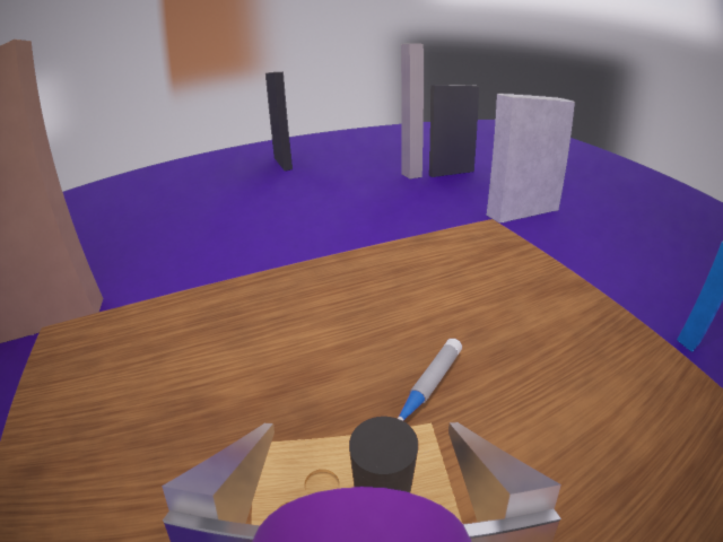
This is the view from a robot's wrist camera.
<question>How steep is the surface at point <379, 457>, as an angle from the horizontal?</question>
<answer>approximately 0°</answer>
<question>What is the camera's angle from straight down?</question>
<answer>approximately 58°</answer>
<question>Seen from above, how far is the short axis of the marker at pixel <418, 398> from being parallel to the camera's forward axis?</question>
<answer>approximately 54°</answer>
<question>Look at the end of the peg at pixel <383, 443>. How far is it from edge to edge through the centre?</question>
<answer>approximately 42 millimetres</answer>
